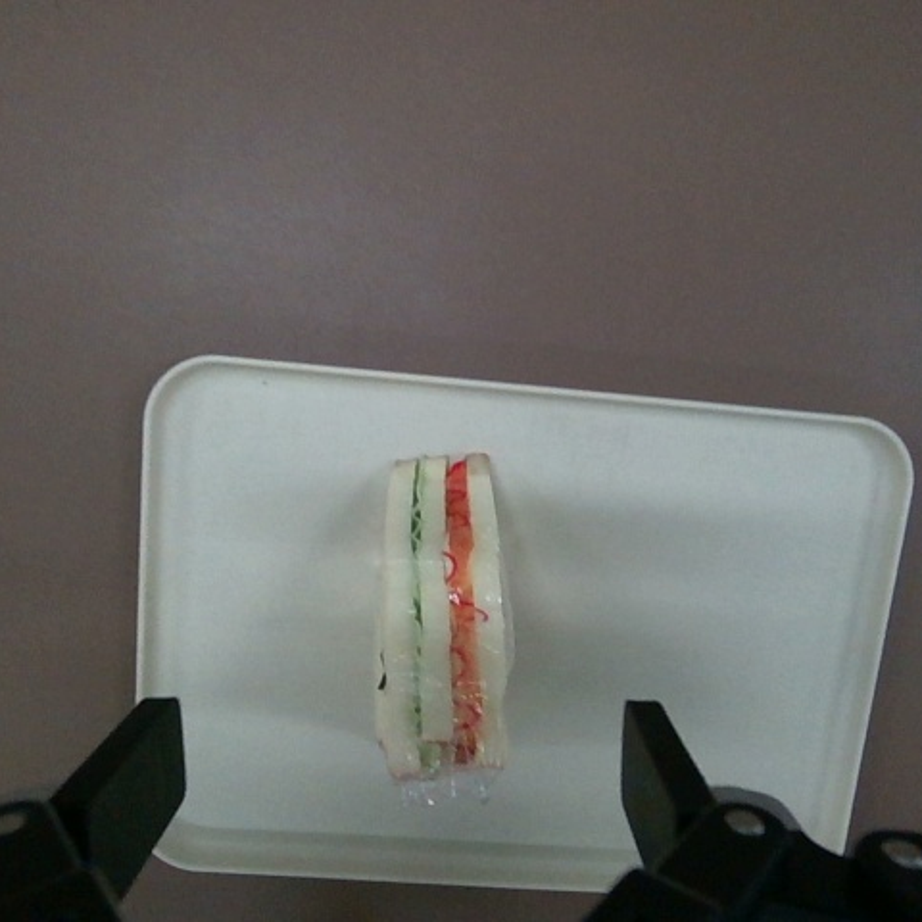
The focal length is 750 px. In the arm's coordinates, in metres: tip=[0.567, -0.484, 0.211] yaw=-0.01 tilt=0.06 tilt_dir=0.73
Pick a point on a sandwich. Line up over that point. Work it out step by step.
Sandwich: pixel (444, 611)
Where the gripper would land: (419, 542)
Error right in the picture ≈ 0.010 m
Error up in the picture ≈ -0.024 m
Picture right, in the arm's axes = (cos(yaw), sin(yaw)) = (cos(-0.01), sin(-0.01)) = (1.000, -0.010)
Picture up, in the arm's axes = (-sin(yaw), cos(yaw)) = (0.010, 1.000)
Move = error right × picture right + error up × picture up = 0.010 × (1.000, -0.010) + (-0.024) × (0.010, 1.000) = (0.010, -0.024) m
Target = tip + move = (0.567, -0.484) + (0.010, -0.024) = (0.577, -0.508) m
Length of the move = √(0.010² + (-0.024)²) = 0.026 m
Lined up to begin with (within 0.02 m)? 0.026 ≥ 0.02, so no
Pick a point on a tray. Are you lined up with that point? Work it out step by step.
Tray: pixel (707, 577)
Where the gripper would land: (419, 542)
Error right in the picture ≈ 0.145 m
Error up in the picture ≈ -0.031 m
Picture right, in the arm's axes = (cos(yaw), sin(yaw)) = (cos(-0.01), sin(-0.01)) = (1.000, -0.010)
Picture up, in the arm's axes = (-sin(yaw), cos(yaw)) = (0.010, 1.000)
Move = error right × picture right + error up × picture up = 0.145 × (1.000, -0.010) + (-0.031) × (0.010, 1.000) = (0.145, -0.032) m
Target = tip + move = (0.567, -0.484) + (0.145, -0.032) = (0.712, -0.516) m
Length of the move = √(0.145² + (-0.032)²) = 0.148 m
Lined up (within 0.02 m)? 0.148 ≥ 0.02, so no
